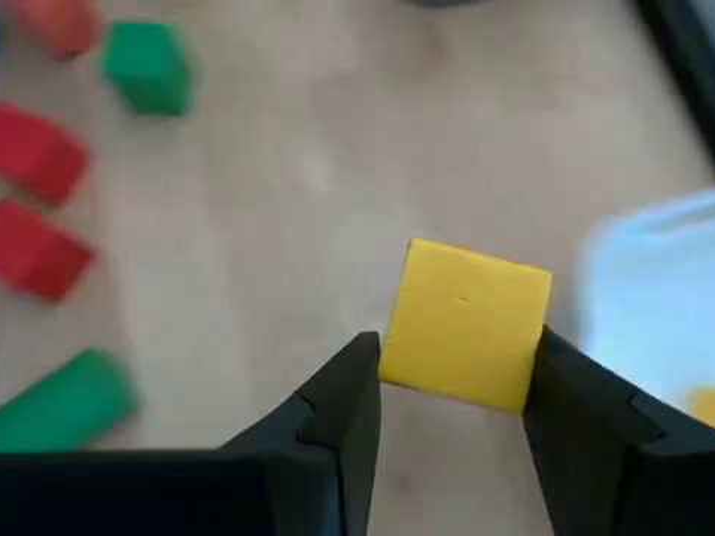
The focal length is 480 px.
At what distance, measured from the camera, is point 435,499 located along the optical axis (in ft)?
0.652

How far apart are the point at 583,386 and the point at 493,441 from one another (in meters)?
0.144

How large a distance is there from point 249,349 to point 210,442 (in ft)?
0.136

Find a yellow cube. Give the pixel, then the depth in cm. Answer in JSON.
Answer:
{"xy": [465, 323], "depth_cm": 9.2}

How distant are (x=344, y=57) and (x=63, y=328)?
18.9 centimetres

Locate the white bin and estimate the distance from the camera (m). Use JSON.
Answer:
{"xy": [697, 283], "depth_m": 0.216}

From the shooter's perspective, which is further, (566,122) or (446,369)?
(566,122)

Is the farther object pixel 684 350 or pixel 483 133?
pixel 483 133

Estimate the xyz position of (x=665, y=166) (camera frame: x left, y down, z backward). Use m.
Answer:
(-0.161, -0.053, -0.237)

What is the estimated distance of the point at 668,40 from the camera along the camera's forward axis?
0.243 m

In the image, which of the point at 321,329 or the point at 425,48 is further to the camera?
the point at 425,48

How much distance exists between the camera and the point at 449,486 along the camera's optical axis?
20.0 centimetres

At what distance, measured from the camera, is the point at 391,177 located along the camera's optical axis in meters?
0.239

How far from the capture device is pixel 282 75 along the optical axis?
0.843 ft

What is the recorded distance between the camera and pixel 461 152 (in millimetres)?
242

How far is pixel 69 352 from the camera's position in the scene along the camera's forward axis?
0.723ft

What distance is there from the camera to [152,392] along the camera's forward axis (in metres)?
0.215

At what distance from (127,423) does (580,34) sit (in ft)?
0.986

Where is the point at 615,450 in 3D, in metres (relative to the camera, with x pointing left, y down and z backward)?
(-0.034, 0.024, -0.059)
